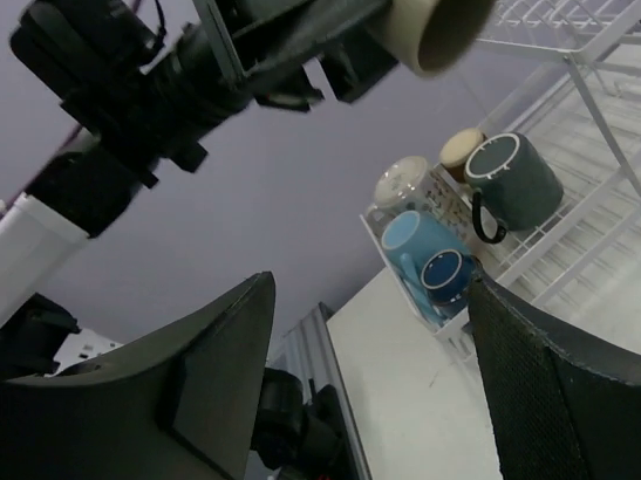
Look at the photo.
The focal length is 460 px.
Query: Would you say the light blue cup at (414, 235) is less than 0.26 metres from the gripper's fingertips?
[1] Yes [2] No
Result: [2] No
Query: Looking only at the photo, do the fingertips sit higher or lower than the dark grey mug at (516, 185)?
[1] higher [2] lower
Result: [2] lower
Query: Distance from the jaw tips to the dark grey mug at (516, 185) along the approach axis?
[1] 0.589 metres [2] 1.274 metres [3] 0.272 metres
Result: [3] 0.272 metres
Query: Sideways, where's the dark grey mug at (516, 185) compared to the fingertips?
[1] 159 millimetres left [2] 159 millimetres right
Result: [2] 159 millimetres right
